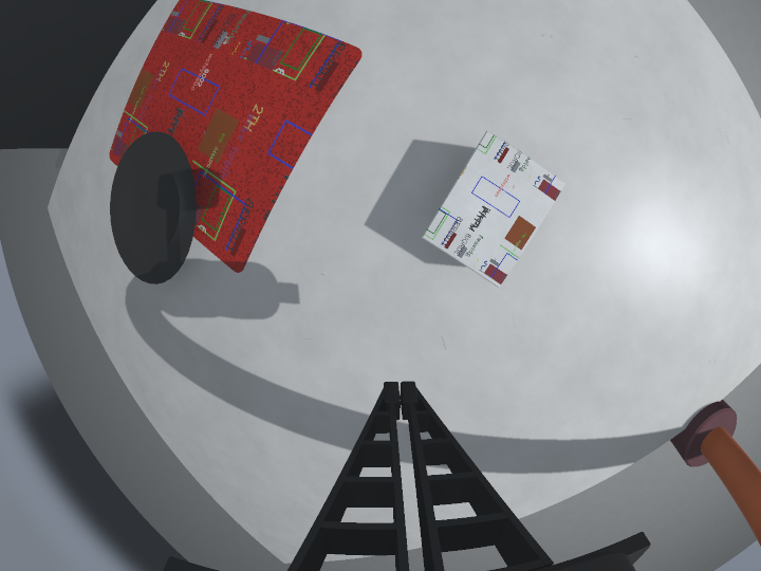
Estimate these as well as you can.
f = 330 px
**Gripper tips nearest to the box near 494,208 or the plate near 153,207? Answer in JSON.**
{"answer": "box"}

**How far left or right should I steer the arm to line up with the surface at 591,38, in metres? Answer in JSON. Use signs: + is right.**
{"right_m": 0.185}

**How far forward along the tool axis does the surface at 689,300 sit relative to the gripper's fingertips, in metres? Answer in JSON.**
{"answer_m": 0.085}

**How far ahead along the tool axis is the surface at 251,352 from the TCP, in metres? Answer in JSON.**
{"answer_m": 0.196}

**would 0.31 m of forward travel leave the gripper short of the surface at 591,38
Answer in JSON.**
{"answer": false}

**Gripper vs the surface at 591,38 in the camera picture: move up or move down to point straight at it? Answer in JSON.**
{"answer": "up"}

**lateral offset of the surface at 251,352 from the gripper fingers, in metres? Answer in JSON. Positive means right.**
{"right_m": -0.156}

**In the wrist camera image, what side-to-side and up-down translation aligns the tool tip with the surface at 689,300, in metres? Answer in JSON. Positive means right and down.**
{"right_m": 0.300, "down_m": -0.008}

